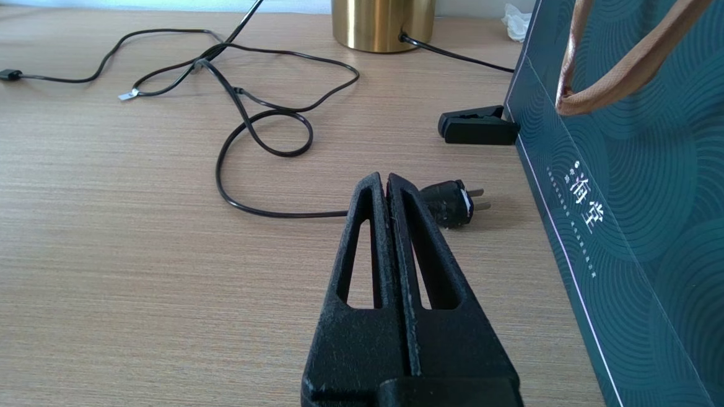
> Which object, the spot at (x=303, y=66) or the spot at (x=2, y=269), has more distance to the camera?
spot at (x=303, y=66)
> camera to the spot at (x=629, y=338) distance pls
Answer in metres. Roughly is fine.
0.19
> Determine the distance from the spot at (x=629, y=338) to the spot at (x=634, y=128). Answer in metres. Roughly is fine.
0.10
